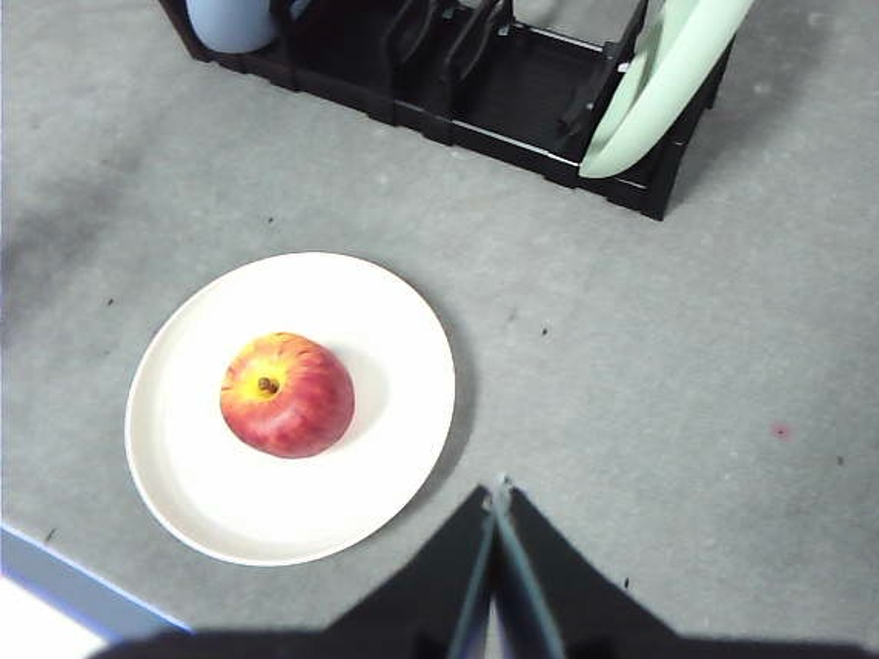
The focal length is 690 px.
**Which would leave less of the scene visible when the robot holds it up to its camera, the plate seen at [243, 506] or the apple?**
the plate

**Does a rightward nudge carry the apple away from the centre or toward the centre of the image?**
toward the centre

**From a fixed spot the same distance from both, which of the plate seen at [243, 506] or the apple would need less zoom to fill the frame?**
the plate

